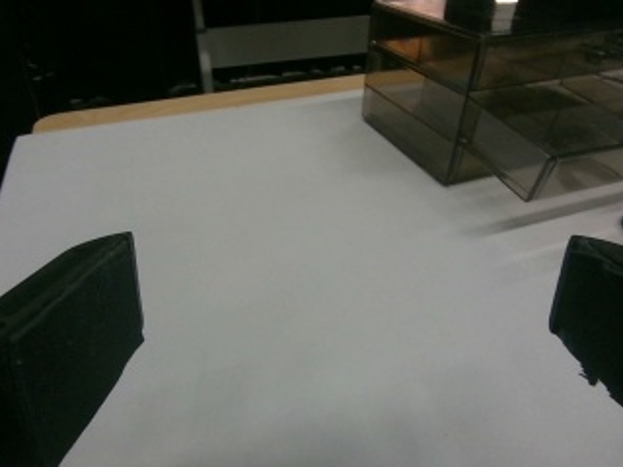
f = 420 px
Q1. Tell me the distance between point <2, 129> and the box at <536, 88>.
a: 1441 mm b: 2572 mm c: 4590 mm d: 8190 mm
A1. a: 1441 mm

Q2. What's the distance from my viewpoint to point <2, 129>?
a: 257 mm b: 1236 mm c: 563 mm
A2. b: 1236 mm

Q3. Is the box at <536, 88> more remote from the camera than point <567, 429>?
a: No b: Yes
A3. b: Yes

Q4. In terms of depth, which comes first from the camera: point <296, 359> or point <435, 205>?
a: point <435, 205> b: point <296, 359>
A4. b: point <296, 359>

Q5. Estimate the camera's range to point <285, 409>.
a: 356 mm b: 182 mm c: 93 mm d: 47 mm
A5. b: 182 mm

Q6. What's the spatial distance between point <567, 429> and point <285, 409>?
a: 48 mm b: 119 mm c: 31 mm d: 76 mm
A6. b: 119 mm

